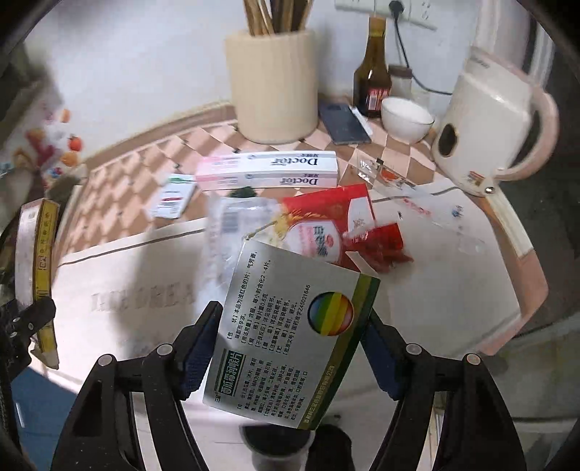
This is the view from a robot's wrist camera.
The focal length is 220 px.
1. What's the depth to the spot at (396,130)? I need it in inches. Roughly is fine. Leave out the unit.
14
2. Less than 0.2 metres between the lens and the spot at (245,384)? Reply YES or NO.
YES
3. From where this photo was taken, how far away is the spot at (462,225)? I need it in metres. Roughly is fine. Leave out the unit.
0.26
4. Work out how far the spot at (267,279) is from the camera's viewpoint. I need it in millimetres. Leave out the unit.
95
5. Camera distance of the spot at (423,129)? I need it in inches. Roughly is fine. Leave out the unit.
12
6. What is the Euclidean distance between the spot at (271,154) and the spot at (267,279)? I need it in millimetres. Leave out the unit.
254
